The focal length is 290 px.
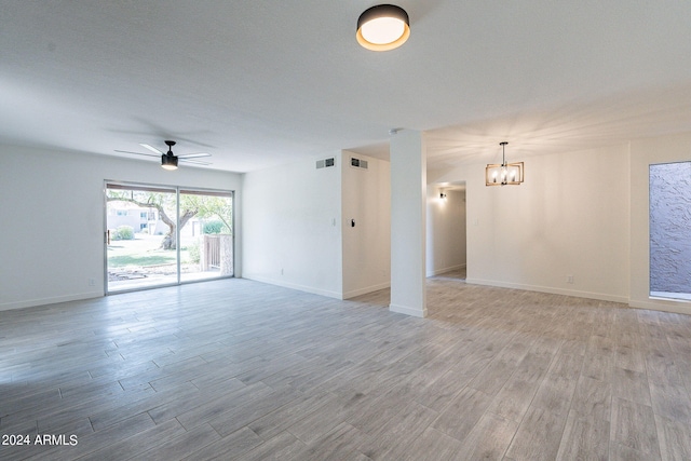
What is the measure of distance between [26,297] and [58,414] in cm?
444

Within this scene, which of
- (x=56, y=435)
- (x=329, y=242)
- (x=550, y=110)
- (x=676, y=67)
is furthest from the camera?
(x=329, y=242)

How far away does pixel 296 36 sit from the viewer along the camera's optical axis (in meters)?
2.03

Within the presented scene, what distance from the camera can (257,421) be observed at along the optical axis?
2.07 m

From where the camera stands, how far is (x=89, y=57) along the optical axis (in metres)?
2.28

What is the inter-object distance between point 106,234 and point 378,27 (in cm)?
657

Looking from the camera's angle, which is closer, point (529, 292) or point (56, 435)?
point (56, 435)

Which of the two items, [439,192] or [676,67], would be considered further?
[439,192]

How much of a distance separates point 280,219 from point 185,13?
509 cm

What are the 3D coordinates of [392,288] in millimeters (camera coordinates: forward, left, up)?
(4641, -747, -927)

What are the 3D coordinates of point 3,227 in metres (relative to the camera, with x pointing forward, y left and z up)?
(4.86, 5.69, 0.05)

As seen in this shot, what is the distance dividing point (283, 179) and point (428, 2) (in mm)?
5309

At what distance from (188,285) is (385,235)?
15.6 ft

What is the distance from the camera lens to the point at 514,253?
6.20 metres

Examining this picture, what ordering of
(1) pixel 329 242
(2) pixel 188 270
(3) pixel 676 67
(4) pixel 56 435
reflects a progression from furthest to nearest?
(2) pixel 188 270 > (1) pixel 329 242 > (3) pixel 676 67 > (4) pixel 56 435

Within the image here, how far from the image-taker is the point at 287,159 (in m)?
6.14

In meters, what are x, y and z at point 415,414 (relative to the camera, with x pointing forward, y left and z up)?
(2.14, -0.51, -1.34)

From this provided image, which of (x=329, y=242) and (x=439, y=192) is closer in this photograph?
(x=329, y=242)

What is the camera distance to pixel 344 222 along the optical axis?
5457 millimetres

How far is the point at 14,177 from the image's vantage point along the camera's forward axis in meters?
4.94

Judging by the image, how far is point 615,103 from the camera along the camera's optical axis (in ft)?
10.4

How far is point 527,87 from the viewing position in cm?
282

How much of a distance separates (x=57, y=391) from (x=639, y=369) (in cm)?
520
